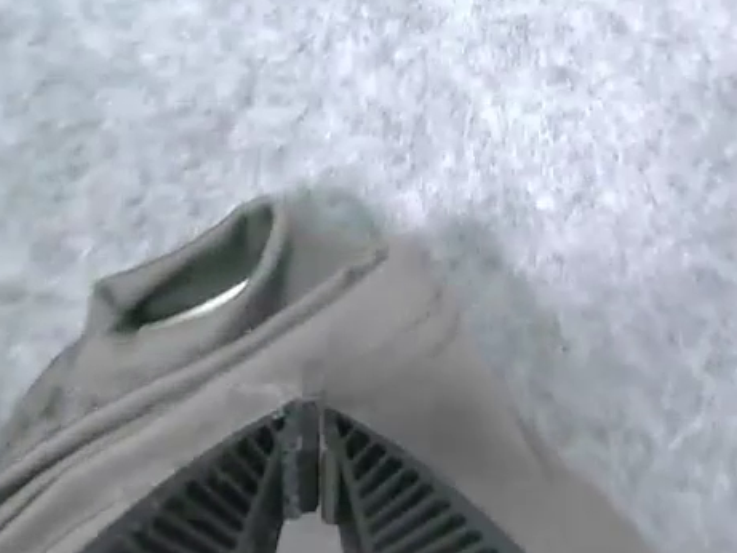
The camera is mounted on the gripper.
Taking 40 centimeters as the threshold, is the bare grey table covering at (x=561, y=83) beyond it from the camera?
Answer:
No.
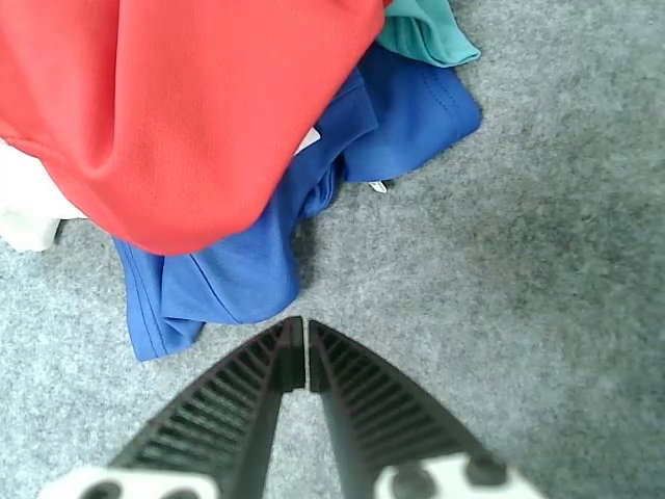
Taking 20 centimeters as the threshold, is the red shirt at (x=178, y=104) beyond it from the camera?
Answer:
No.
